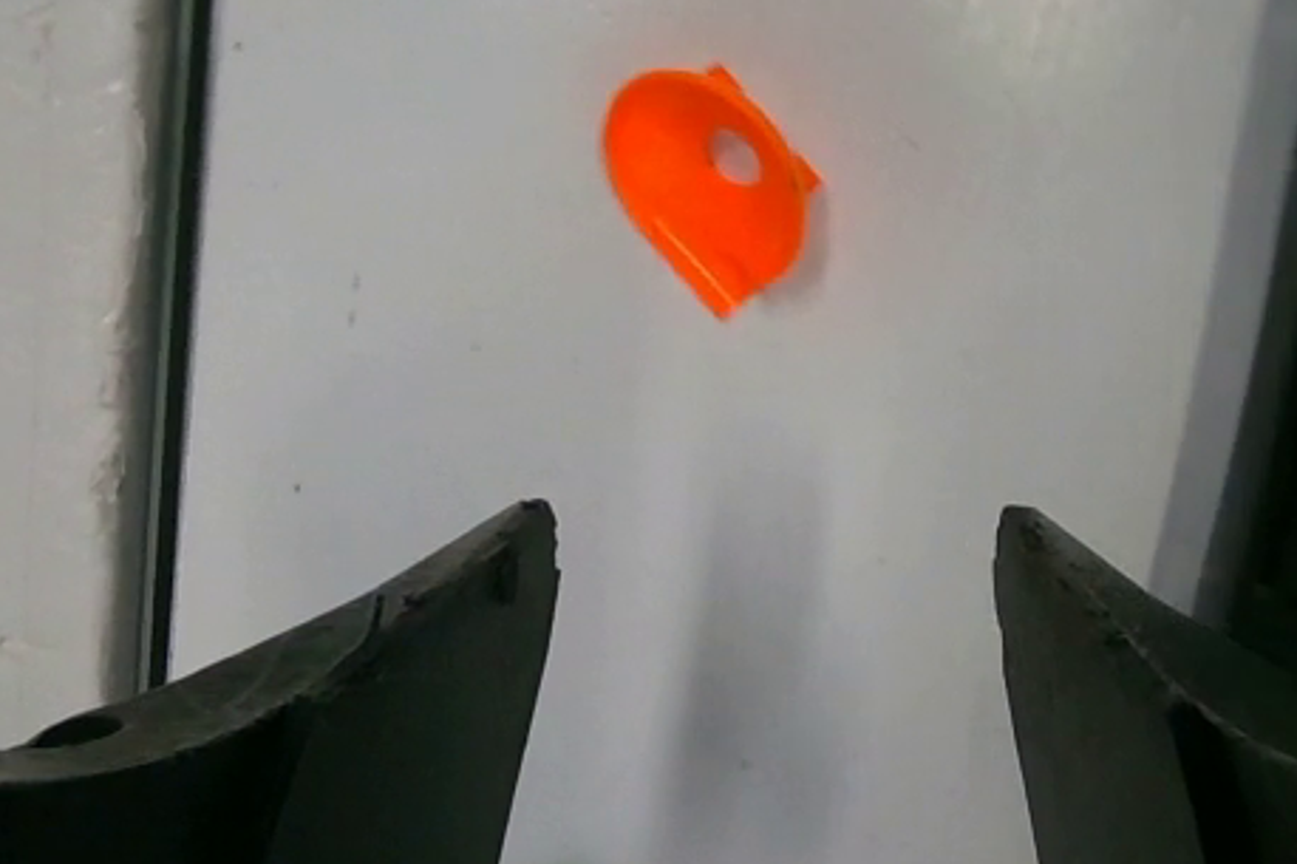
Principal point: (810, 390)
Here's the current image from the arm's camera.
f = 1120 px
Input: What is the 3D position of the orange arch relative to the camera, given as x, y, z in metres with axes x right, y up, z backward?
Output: [-0.021, 0.042, -0.230]
